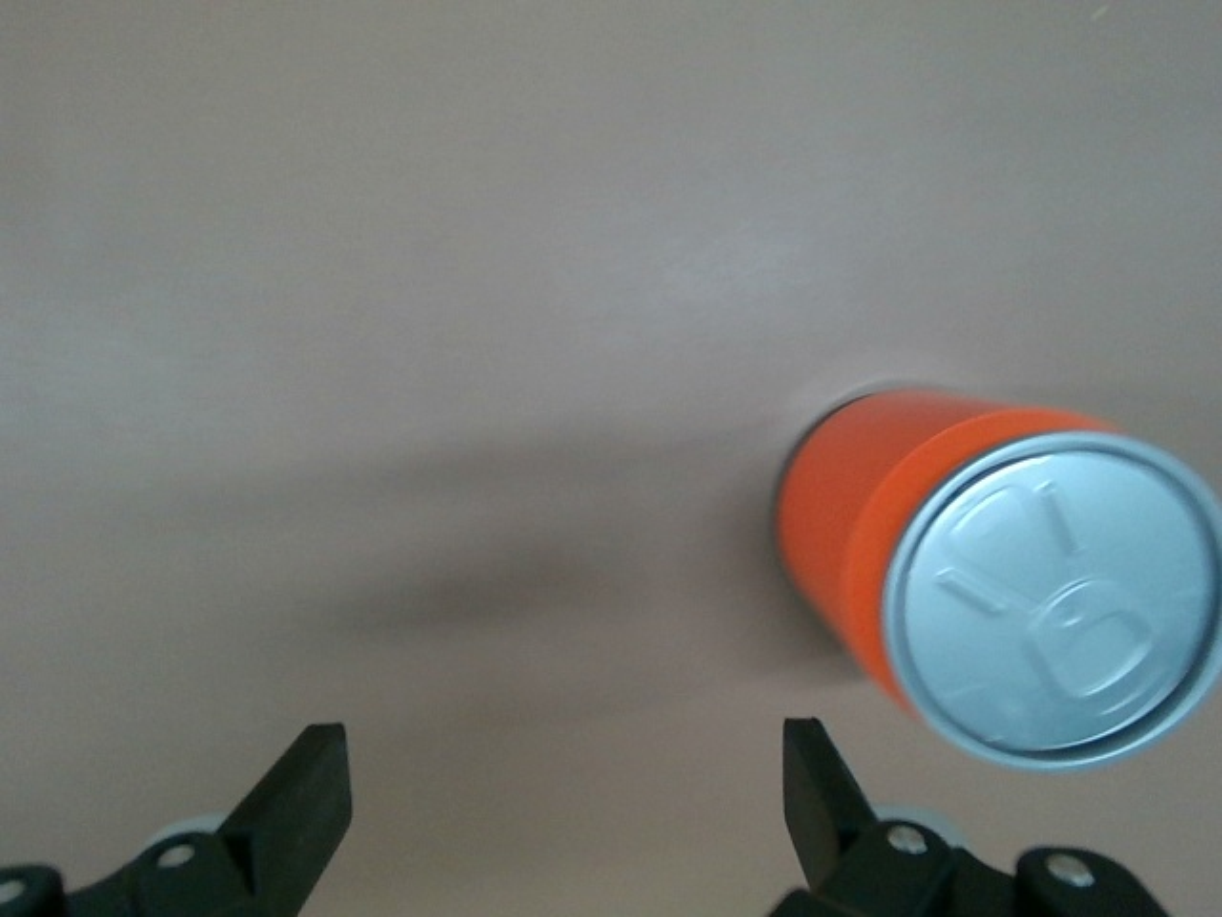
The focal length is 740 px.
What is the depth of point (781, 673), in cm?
56.3
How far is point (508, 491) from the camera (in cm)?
54.3
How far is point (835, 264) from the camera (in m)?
0.52
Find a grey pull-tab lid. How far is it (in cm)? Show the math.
Position in the image: (1051, 606)
Opposite edges: (1053, 434), (1053, 767)
Size in pixels = 767 - 434 = 333 px
Actual size ≈ 16.3 cm
Distance = focal length * actual size / size in pixels = 740 * 16.3 / 333 = 36.2 cm
